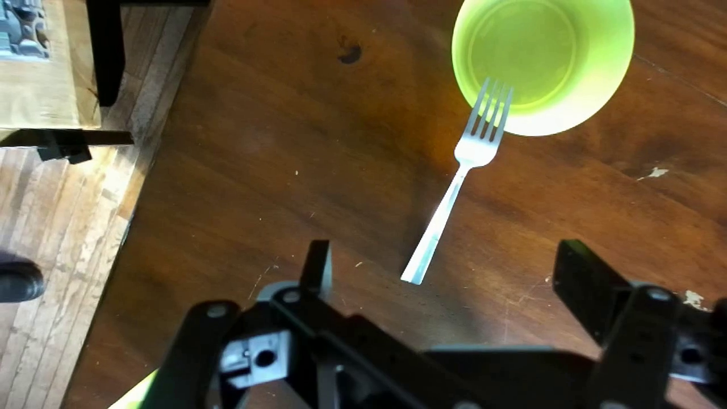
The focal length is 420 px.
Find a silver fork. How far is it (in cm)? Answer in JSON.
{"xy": [475, 149], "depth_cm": 30.0}
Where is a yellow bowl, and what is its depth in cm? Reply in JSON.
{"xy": [551, 46], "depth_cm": 32.3}
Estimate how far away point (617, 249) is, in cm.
35.8
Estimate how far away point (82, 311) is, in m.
1.27
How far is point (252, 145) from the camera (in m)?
0.36
